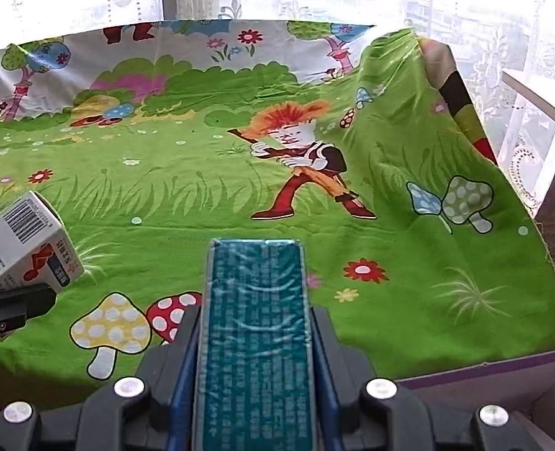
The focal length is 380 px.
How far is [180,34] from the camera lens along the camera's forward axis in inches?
24.82

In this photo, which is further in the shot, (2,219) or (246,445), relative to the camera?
(2,219)

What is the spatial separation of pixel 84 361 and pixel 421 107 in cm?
42.1

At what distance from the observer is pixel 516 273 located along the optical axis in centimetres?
29.4

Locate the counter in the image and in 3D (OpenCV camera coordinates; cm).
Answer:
(190, 203), at (-8.9, -2.3, 38.4)

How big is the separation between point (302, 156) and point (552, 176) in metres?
0.725

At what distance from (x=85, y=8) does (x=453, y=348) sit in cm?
82.8

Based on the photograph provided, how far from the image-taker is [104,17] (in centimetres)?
64.0

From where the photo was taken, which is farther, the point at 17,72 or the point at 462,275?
the point at 17,72

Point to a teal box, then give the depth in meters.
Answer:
(256, 352), 0.092 meters

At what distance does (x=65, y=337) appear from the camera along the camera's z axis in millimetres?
246

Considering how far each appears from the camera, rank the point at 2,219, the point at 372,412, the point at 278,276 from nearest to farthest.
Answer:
the point at 372,412, the point at 278,276, the point at 2,219

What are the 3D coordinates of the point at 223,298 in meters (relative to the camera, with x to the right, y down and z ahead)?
(-0.015, 0.020, 0.103)

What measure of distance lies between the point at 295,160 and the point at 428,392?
30.9 cm

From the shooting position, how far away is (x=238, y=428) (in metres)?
0.079

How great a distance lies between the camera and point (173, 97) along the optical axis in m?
0.594

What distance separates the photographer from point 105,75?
0.614 metres

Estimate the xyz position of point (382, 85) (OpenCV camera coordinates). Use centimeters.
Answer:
(14.0, -18.5, 47.0)

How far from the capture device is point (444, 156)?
379mm
